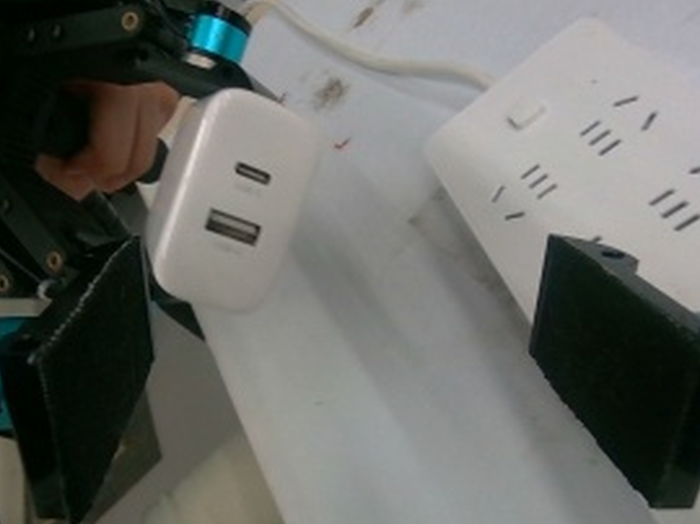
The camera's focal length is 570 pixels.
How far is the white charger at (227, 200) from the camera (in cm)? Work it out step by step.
Actual size ≈ 4.7 cm
Opposite edges: (190, 302), (264, 100)
Size in the image = √((264 - 190)² + (302 - 100)²) = 215 px
Depth = focal length · actual size / size in the image = 570 · 4.7 / 215 = 12.5 cm
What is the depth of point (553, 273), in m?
0.108
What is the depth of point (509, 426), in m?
0.214
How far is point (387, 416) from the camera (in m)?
0.251
